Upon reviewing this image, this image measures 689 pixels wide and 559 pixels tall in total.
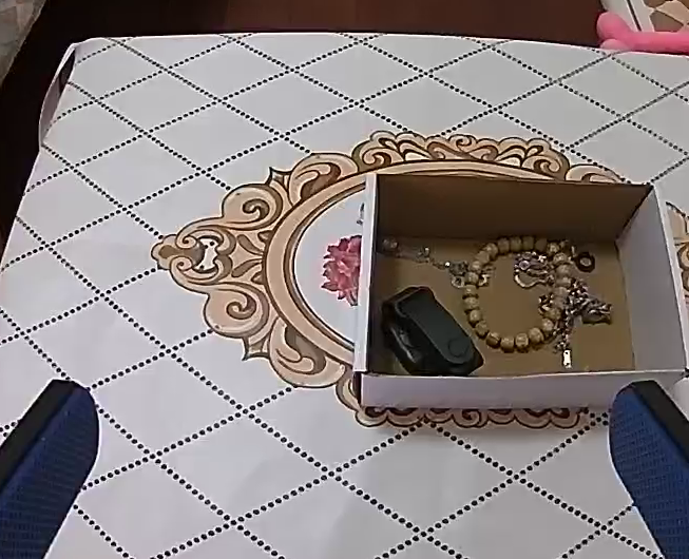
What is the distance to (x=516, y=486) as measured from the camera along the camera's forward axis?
36.0cm

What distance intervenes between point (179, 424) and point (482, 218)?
0.228 metres

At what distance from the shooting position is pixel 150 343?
1.325 feet

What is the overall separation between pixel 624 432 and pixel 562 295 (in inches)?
11.77

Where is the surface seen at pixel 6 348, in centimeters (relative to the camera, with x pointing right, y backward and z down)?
(-23.0, -40.0, 5.3)

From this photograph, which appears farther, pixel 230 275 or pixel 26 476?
pixel 230 275

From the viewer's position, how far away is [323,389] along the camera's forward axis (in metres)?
0.391

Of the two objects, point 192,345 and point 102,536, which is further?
point 192,345

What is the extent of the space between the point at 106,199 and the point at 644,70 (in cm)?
45.5

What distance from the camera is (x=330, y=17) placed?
1.163 metres

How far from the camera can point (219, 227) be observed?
441mm

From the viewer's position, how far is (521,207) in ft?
1.286

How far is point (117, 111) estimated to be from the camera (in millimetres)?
488

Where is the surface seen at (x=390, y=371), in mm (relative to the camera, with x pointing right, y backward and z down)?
(28, -390, 56)

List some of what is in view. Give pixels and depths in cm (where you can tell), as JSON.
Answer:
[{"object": "diamond-pattern cloth", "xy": [241, 539], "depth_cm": 35.1}, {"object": "open cardboard box", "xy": [663, 270], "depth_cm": 34.9}, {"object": "wooden bead bracelet", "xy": [504, 296]}]

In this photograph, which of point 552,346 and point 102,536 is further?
point 552,346

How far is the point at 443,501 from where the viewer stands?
1.178 ft

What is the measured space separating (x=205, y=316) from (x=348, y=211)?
12.1cm
